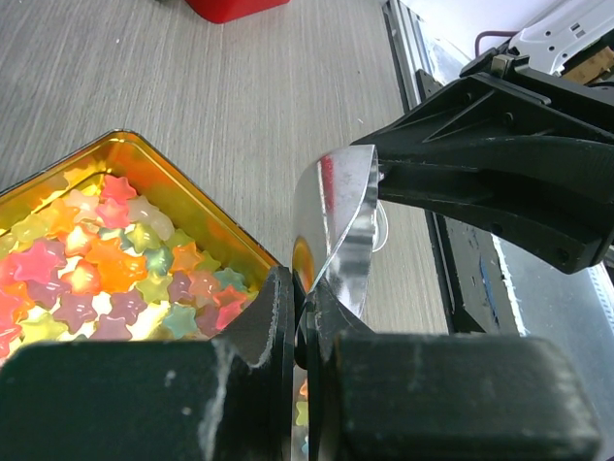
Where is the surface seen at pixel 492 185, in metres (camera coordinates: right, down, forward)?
(0.094, -0.023, 0.192)

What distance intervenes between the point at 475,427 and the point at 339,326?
0.197 ft

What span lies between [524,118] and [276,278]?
0.142 m

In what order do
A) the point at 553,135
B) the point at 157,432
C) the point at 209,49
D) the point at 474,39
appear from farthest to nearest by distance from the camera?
the point at 474,39 > the point at 209,49 > the point at 553,135 > the point at 157,432

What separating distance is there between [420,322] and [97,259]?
0.985ft

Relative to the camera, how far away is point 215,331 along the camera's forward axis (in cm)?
23.9

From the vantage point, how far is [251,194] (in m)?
0.324

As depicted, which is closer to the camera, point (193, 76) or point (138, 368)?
point (138, 368)

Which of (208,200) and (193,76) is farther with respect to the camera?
(193,76)

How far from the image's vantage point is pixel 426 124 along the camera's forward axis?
206 millimetres

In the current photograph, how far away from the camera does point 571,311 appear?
2.057ft

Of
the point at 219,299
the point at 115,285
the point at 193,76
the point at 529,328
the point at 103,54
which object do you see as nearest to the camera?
the point at 115,285

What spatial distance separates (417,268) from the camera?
422mm

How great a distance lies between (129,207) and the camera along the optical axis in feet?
0.798

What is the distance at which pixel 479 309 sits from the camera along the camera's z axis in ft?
1.517

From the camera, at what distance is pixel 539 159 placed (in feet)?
0.547

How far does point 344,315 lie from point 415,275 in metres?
0.338

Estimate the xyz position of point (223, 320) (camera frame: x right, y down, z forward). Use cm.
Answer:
(-5.3, 5.8, 24.3)

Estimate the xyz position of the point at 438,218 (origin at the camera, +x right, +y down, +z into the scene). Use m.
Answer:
(0.175, -0.015, 0.506)

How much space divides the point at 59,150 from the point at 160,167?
0.074 m

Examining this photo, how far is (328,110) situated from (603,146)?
12.82 inches

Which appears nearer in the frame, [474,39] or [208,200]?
[208,200]

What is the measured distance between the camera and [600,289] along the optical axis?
0.767 metres
